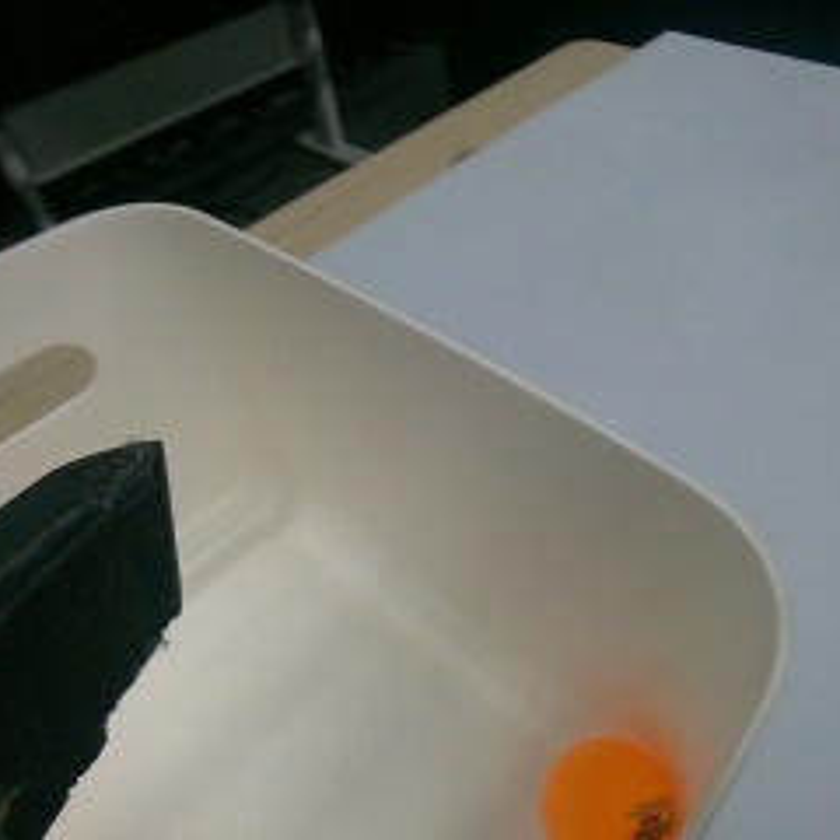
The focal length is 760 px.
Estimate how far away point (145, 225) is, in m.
0.264
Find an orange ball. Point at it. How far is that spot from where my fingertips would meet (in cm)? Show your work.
Where the fingertips would meet: at (540, 470), depth ≈ 11.4 cm
Orange ball: at (607, 792), depth ≈ 23.7 cm
Ahead = object depth - fingertip depth = 23.7 - 11.4 = 12.3 cm
Right of the fingertips ≈ 3.1 cm
Down from the fingertips ≈ 10.9 cm
Straight-line distance = sqrt(ahead^2 + right^2 + down^2) = sqrt(12.3^2 + 3.1^2 + 10.9^2) = 16.7 cm
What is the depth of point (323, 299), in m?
0.229
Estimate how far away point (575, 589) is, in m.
0.222
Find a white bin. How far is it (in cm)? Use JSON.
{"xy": [477, 596], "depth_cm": 28.2}
